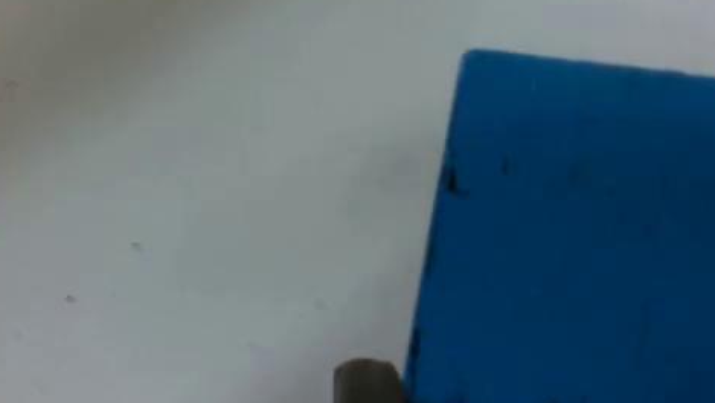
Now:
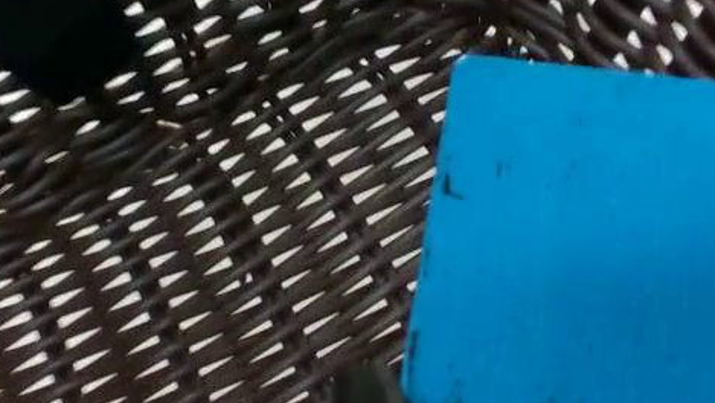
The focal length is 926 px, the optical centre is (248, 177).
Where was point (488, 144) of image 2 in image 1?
moved
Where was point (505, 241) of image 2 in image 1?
moved
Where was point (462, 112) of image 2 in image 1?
moved
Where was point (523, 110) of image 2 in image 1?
moved
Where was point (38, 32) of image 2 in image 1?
out of view
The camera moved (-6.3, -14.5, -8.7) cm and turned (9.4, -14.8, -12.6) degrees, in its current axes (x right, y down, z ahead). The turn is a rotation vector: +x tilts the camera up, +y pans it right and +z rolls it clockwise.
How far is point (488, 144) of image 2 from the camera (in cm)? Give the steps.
Match in image 1: it moved, so can't triangulate
Estimated depth ≈ 11.2 cm
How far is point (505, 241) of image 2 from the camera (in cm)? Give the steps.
Match in image 1: it moved, so can't triangulate
Estimated depth ≈ 10.7 cm
